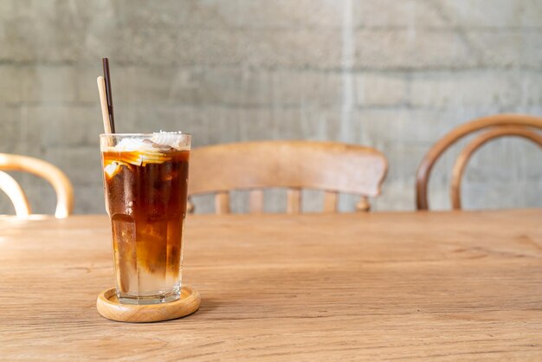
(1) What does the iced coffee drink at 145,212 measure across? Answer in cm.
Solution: About 7.4 cm.
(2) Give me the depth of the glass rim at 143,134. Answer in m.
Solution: About 0.833 m.
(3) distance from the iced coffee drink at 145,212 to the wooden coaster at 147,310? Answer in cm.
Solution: About 10.1 cm.
